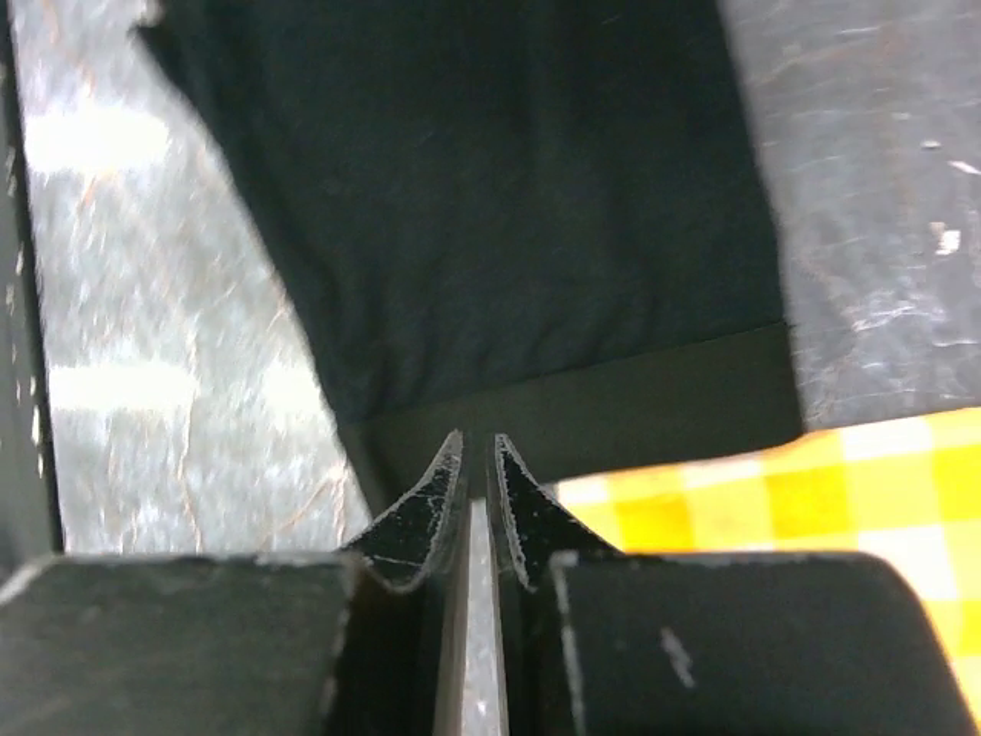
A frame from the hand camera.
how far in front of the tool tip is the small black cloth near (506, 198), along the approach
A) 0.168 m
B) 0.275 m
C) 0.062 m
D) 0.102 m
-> D) 0.102 m
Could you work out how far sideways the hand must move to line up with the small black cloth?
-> Right by 0.009 m.
